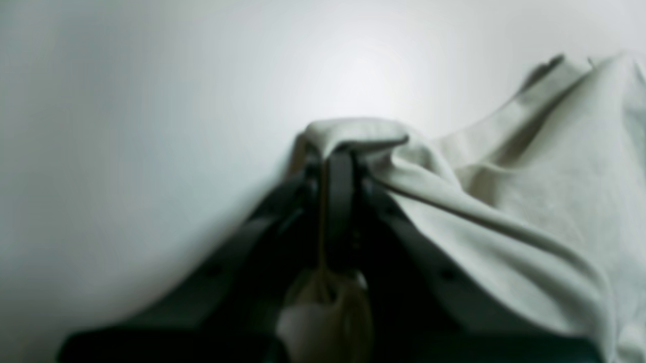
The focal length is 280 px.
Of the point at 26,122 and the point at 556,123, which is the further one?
the point at 556,123

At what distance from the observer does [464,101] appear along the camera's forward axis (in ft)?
0.47

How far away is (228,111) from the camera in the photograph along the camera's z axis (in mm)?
119

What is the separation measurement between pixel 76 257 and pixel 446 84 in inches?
7.02

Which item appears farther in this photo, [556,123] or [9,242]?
[556,123]

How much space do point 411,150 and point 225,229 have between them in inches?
3.38

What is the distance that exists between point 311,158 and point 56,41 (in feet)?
0.35

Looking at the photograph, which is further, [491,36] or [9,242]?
[491,36]

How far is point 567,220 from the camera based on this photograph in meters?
0.14

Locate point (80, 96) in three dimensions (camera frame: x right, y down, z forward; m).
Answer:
(-0.092, -0.032, 0.108)

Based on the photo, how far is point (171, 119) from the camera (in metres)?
0.11

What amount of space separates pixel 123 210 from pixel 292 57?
3.68 inches

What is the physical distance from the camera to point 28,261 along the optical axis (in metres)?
0.10

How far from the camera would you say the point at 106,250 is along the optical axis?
0.351 ft

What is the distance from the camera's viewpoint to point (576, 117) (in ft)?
0.48

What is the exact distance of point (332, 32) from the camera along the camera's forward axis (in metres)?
0.13

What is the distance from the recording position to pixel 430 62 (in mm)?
141

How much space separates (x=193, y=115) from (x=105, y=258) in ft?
0.21

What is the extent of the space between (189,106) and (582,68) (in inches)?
8.44

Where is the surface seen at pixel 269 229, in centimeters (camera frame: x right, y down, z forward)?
(-1.5, 1.3, 7.8)

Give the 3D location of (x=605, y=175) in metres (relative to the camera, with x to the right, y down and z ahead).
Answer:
(0.155, -0.003, 0.147)
